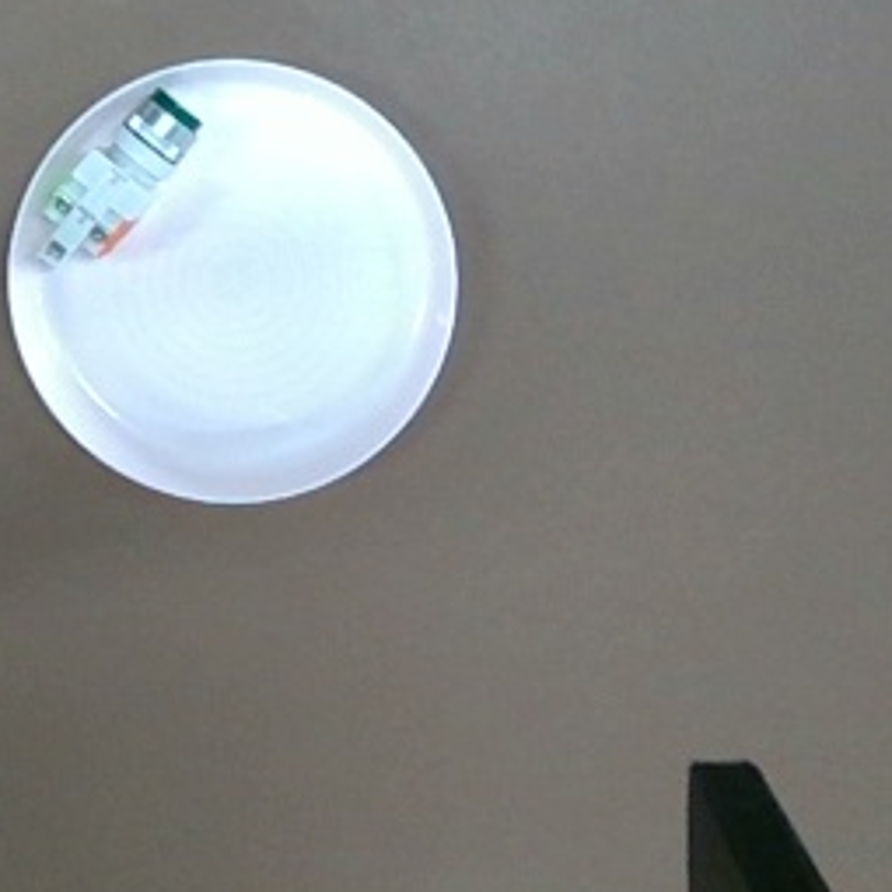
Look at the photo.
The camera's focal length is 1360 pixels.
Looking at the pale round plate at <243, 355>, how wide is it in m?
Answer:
~0.185m
